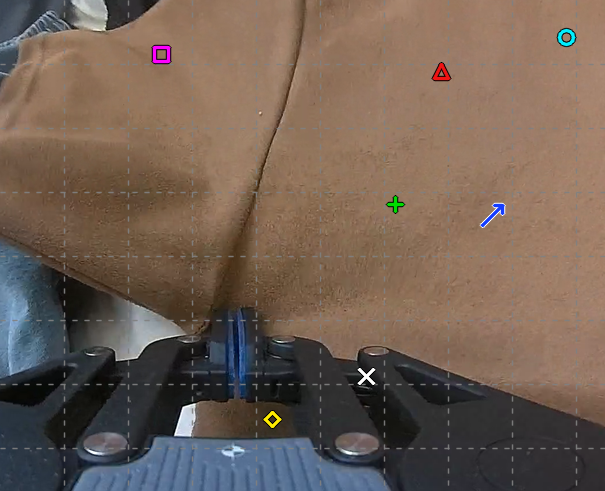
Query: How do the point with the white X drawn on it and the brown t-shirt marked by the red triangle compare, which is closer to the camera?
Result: The point with the white X drawn on it
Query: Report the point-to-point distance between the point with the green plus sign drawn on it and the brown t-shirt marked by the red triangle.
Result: ~5.9 cm
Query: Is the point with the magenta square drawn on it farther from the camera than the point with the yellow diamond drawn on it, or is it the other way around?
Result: The point with the magenta square drawn on it
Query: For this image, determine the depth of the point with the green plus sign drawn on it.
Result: ~14.7 cm
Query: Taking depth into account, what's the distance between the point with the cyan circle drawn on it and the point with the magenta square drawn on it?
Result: ~19.7 cm
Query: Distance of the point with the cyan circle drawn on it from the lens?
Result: ~13.3 cm
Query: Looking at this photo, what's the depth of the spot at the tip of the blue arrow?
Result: ~13.1 cm
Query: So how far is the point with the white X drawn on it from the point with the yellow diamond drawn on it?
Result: ~5.2 cm
